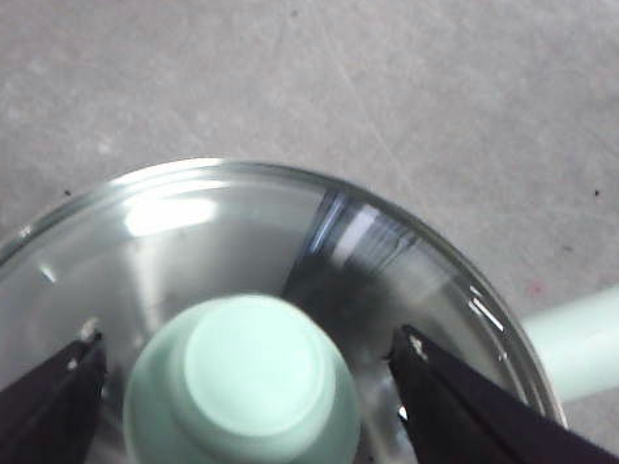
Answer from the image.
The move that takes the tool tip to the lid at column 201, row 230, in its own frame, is 0.6 inches to the left, 0.1 inches up and 2.3 inches forward.
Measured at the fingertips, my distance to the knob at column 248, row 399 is 0.8 inches.
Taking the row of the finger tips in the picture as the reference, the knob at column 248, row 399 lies below it.
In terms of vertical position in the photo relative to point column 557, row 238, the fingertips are further down.
